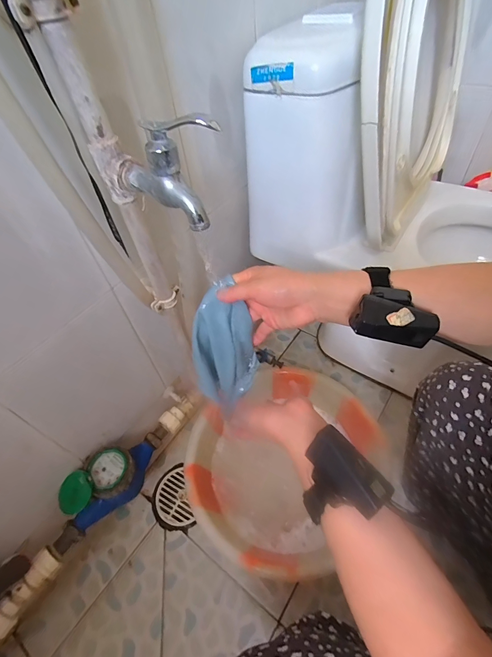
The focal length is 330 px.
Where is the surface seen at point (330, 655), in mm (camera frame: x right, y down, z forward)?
(88, 341, 340)

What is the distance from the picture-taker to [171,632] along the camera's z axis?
0.588 meters

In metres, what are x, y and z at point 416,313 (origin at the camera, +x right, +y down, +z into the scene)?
(0.147, -0.013, 0.282)

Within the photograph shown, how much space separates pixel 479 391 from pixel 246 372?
0.286 meters

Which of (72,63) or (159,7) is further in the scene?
(159,7)

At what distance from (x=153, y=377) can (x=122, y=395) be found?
67 millimetres

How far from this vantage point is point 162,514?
717 millimetres

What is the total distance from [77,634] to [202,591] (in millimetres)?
237

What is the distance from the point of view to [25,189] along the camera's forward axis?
33.2 cm

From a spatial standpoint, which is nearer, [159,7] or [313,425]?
[313,425]

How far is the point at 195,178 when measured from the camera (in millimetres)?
537

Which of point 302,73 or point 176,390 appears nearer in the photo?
point 302,73

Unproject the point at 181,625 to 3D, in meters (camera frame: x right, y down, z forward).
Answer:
(-0.117, 0.540, 0.594)

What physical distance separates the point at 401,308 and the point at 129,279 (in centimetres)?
33.8

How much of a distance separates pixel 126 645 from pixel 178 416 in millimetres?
408

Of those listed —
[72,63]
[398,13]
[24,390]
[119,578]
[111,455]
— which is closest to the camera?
[72,63]

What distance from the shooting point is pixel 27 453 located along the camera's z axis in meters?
0.476

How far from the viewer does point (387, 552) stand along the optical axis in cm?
25.8

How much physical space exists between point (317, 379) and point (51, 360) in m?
0.522

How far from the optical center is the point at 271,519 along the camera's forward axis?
0.663m

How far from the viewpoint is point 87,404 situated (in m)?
0.544

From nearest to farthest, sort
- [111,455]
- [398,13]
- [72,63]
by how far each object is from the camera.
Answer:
[72,63] → [398,13] → [111,455]

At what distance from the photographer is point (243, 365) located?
0.438 metres
